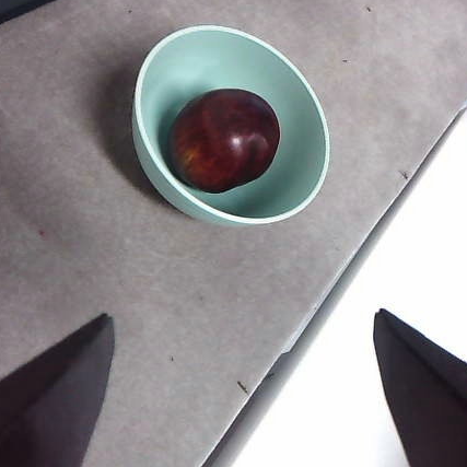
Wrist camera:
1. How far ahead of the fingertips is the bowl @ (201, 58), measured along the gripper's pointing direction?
22.0 centimetres
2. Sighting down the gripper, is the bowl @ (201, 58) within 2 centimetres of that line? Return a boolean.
false
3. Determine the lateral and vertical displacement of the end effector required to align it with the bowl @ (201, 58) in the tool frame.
left by 2.9 centimetres, up by 4.9 centimetres
